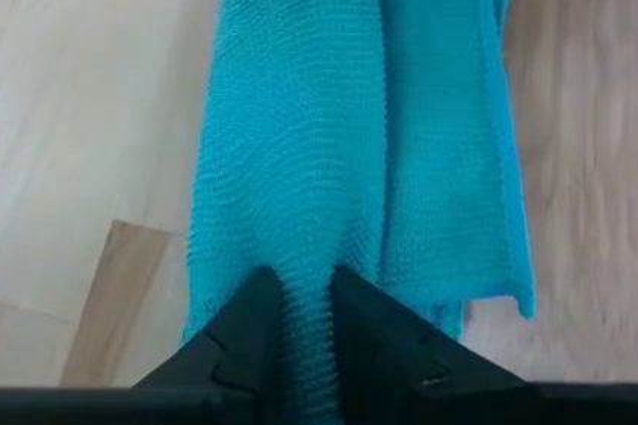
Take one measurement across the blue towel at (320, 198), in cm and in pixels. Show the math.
Physical span: about 6.8 cm
Opposite edges: (194, 198), (520, 198)
Apparent span = 520 - 194 = 326 px
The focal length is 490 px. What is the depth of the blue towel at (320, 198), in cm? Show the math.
Depth = focal length * physical span / apparent span = 490 * 6.8 / 326 = 10.2 cm
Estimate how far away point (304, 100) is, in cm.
10.1
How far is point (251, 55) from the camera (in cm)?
10.6
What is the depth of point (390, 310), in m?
0.08
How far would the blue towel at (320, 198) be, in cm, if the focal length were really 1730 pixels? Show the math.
Depth = focal length * physical span / apparent span = 1730 * 6.8 / 326 = 36.1 cm
